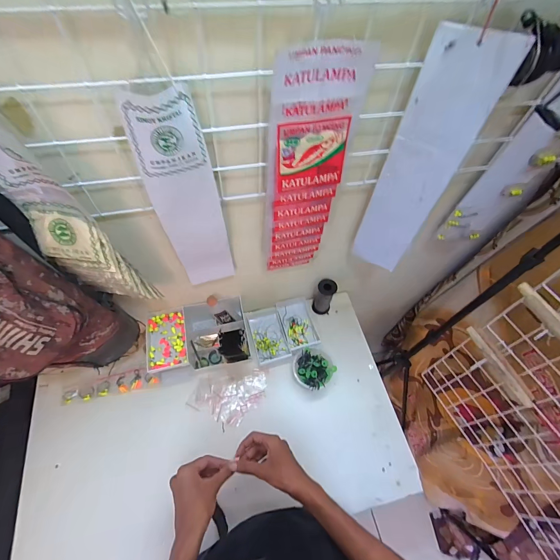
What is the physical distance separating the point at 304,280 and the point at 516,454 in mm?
687

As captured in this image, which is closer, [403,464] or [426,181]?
[426,181]

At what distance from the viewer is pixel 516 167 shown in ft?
1.73

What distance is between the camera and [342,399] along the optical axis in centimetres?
73.5

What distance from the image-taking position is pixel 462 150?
419mm

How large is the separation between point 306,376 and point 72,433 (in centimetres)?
53.5

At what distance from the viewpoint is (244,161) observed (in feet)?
1.41

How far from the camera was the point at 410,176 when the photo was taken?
471mm

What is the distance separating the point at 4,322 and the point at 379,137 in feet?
1.91

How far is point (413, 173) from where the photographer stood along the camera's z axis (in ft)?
1.53

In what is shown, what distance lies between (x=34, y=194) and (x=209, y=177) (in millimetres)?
220

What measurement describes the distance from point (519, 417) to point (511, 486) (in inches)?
9.63

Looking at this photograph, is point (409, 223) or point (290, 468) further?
point (409, 223)

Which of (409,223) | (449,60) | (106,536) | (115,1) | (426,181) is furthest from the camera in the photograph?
(106,536)

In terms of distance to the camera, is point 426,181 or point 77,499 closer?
point 426,181

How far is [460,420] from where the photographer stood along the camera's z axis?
3.044ft

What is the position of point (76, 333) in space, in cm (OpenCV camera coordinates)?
(-33.5, 8.9, 50.3)

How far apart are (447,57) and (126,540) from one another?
960mm

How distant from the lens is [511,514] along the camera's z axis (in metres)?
0.85

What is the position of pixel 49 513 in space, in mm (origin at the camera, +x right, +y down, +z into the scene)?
(-457, 463, 605)

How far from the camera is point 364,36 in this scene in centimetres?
32.8

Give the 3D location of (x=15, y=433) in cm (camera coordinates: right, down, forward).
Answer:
(-57.6, 33.3, 66.4)

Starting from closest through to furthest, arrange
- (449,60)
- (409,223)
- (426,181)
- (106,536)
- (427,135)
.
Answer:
(449,60) < (427,135) < (426,181) < (409,223) < (106,536)
